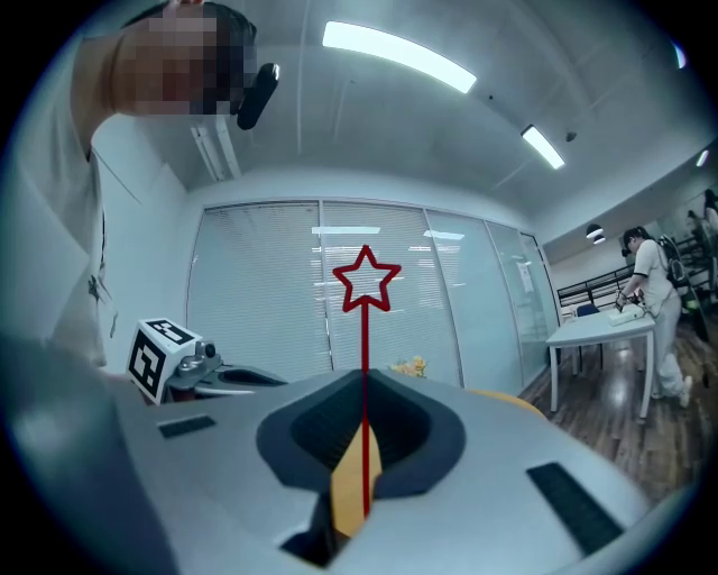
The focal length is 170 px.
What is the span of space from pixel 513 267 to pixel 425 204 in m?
1.594

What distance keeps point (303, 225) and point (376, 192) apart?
835mm

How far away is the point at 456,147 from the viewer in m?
1.895

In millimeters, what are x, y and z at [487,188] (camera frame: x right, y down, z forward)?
(2227, -1710, 2332)

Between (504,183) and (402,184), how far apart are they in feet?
7.938

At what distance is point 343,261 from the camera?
132.2 centimetres

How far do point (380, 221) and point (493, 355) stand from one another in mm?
1827

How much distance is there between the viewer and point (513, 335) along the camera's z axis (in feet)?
5.337

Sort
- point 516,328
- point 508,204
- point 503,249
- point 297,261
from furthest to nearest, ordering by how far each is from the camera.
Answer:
point 508,204 → point 503,249 → point 516,328 → point 297,261

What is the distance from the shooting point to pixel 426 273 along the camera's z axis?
1489 millimetres

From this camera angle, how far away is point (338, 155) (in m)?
1.645

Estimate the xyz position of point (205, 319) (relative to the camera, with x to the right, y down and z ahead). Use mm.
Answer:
(-1108, 246, 947)

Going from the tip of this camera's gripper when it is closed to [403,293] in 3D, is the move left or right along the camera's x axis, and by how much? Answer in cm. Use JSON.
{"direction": "right", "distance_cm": 35.7}

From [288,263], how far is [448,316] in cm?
142.9

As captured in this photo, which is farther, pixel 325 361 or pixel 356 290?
pixel 356 290

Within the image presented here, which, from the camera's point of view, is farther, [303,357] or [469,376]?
[469,376]

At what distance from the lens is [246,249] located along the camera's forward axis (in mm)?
1154

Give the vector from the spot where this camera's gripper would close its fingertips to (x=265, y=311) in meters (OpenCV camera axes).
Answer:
(-0.660, 0.132, 0.975)

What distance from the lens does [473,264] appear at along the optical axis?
170.2 centimetres

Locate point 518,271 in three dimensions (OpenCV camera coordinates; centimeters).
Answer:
(232.5, -20.5, 195.7)

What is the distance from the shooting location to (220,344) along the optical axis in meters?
0.936

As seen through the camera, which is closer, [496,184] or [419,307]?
[419,307]

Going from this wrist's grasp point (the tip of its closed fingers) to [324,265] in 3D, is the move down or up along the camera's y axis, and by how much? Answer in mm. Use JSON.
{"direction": "up", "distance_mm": 203}

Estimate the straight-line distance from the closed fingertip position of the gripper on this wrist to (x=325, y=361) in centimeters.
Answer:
112.1

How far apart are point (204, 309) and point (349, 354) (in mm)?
1110

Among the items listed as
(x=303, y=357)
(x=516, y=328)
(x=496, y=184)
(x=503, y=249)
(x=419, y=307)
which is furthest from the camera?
(x=496, y=184)

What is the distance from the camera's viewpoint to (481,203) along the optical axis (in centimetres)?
211.0
